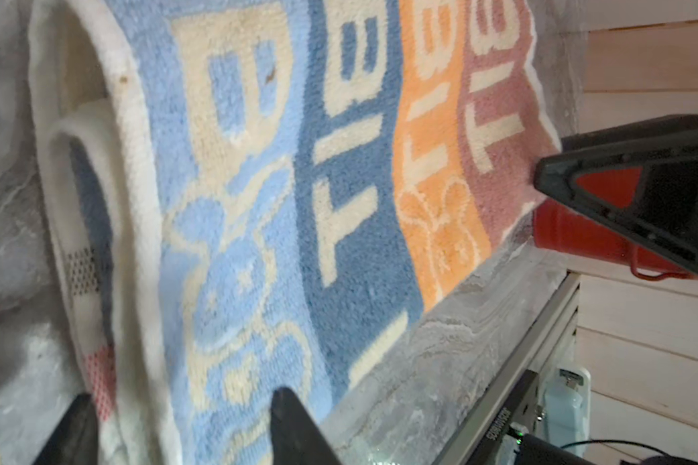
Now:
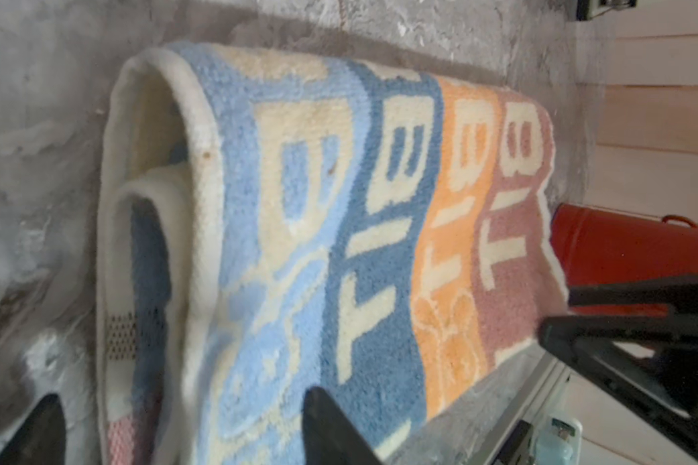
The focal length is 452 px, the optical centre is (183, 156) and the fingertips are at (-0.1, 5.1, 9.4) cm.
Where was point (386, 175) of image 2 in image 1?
[342, 74]
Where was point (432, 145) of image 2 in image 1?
[391, 36]
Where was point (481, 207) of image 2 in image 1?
[458, 91]
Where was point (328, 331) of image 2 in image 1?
[305, 238]
